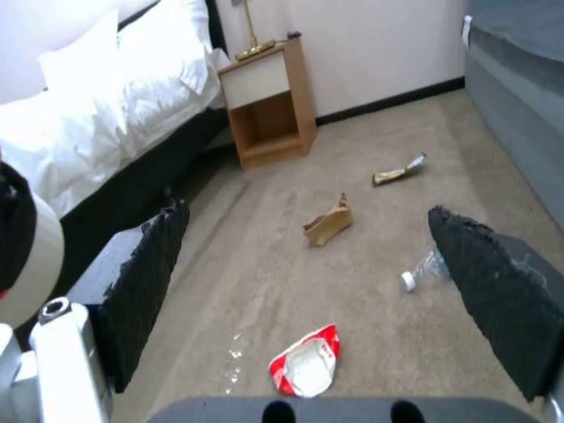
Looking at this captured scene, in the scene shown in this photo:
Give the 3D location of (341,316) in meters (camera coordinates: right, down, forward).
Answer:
(0.143, 0.193, 0.703)

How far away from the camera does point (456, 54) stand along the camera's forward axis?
60.04 inches

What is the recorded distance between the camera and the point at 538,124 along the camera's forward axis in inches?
26.54

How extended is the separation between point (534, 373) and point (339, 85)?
1811mm

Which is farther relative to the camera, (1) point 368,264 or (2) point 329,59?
(2) point 329,59

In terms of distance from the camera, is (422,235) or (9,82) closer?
(422,235)

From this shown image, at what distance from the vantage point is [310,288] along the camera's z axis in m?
0.802

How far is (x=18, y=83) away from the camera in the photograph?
2.292 metres

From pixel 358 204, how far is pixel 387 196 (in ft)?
0.342

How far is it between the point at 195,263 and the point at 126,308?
1.062 meters

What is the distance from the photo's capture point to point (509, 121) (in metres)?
0.879

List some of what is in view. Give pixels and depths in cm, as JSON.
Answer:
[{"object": "red-and-white carton", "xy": [307, 363], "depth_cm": 60.2}, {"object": "brown paper scrap", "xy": [328, 223], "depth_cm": 92.3}, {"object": "foil wrapper", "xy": [398, 171], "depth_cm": 109.8}]

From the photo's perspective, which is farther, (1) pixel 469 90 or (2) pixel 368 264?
(1) pixel 469 90

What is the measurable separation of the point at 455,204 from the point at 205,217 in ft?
3.385

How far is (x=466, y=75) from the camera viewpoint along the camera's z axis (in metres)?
1.488

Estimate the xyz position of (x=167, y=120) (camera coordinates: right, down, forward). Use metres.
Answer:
(-0.502, -0.299, 1.242)

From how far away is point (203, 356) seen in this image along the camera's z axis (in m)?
0.743

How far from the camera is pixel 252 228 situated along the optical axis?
115.7cm
